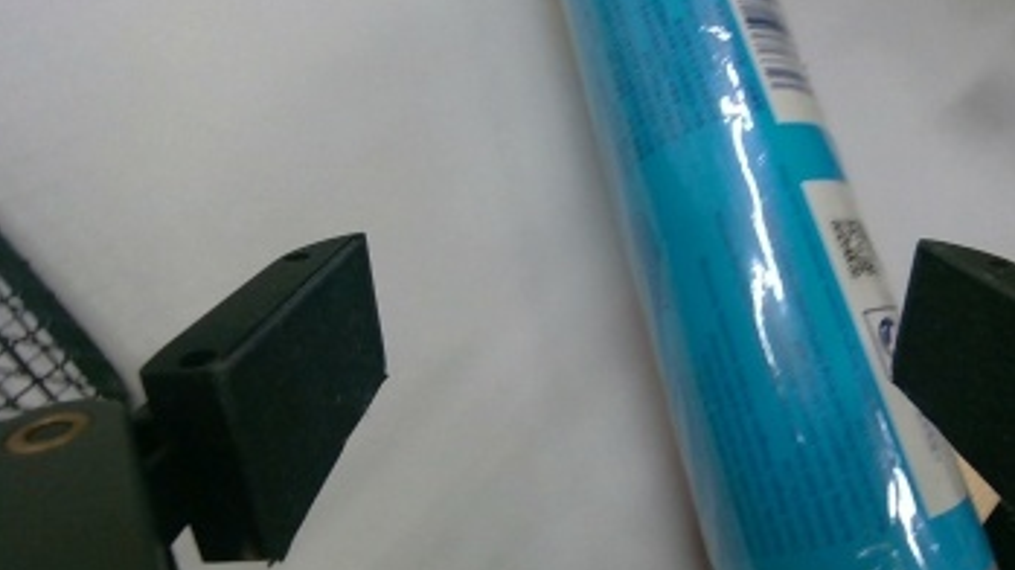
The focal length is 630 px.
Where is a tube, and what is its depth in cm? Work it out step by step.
Pixel: (751, 298)
Edge pixels: (652, 334), (874, 249)
Size in the image = sqrt((874 - 652)^2 + (334 - 249)^2) = 238 px
Physical size: about 5.5 cm
Distance from the camera = focal length * physical size / size in the image = 630 * 5.5 / 238 = 14.6 cm
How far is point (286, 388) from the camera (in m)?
0.07
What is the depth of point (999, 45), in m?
0.24
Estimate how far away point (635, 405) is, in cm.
18.6
